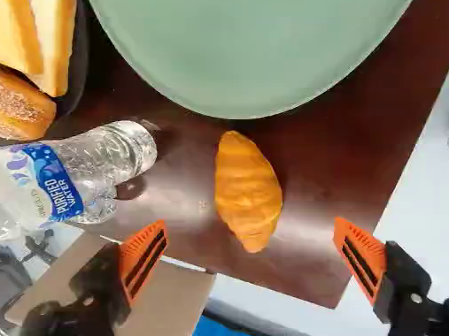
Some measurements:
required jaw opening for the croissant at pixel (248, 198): 6.4 cm
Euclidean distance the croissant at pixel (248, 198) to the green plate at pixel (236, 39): 13.0 cm
